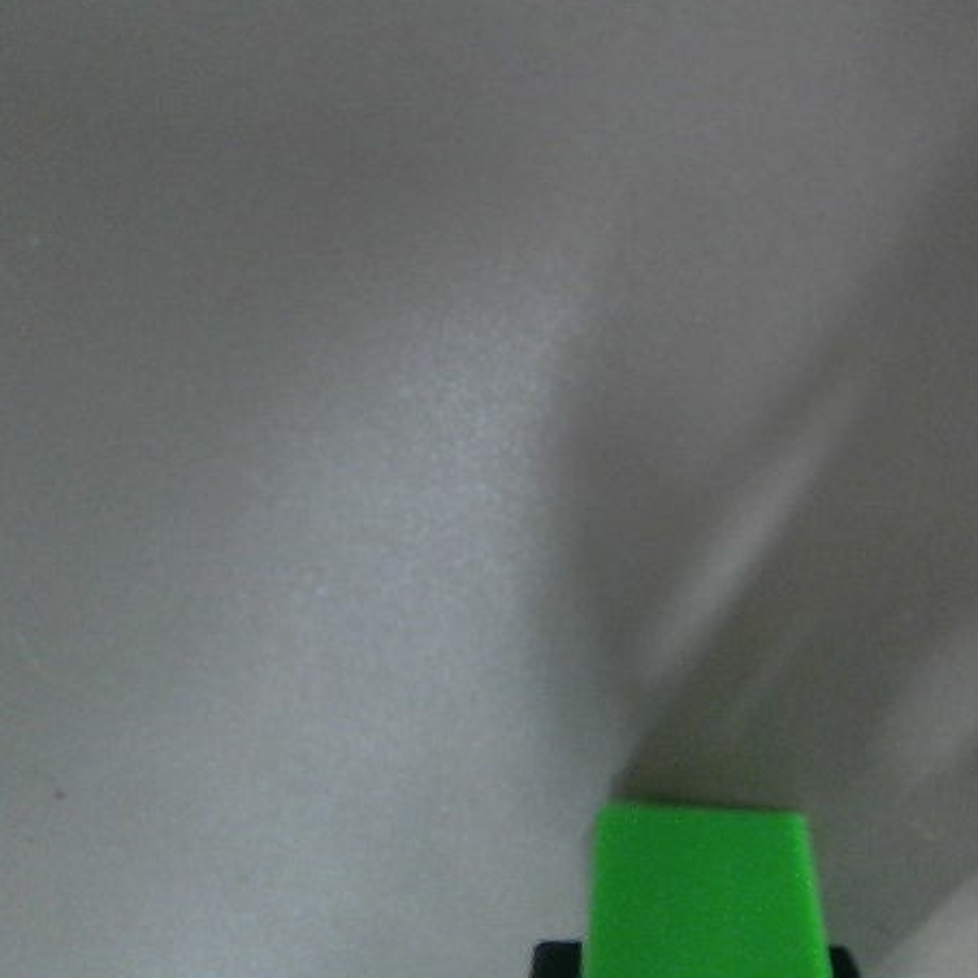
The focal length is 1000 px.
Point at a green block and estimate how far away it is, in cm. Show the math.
Pixel: (704, 892)
Edges: (593, 890), (816, 890)
Size in the image = 816 - 593 = 223 px
Actual size ≈ 3.1 cm
Depth = focal length * actual size / size in the image = 1000 * 3.1 / 223 = 13.9 cm
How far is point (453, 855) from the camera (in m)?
0.168
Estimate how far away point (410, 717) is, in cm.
15.7
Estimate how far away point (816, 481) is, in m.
0.130
